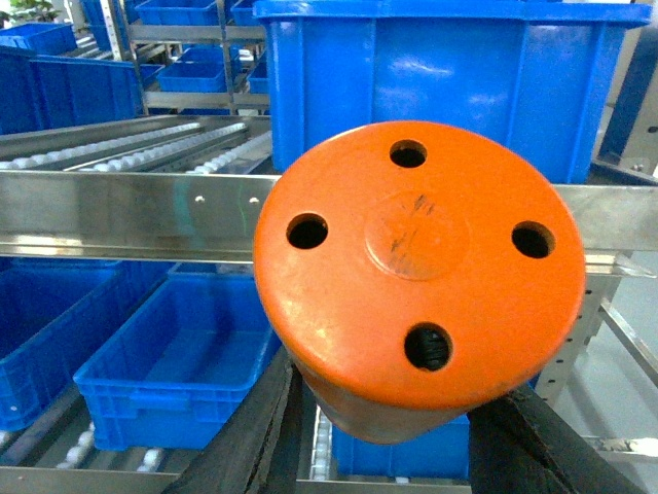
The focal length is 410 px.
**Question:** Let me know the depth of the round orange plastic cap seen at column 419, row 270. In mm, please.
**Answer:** 61

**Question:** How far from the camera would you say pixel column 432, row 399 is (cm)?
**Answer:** 6.1

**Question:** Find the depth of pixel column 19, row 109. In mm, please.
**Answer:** 822

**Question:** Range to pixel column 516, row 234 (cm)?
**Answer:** 6.5

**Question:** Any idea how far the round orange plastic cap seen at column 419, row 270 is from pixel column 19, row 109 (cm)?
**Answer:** 104.2

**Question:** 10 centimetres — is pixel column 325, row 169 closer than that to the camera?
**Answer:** yes

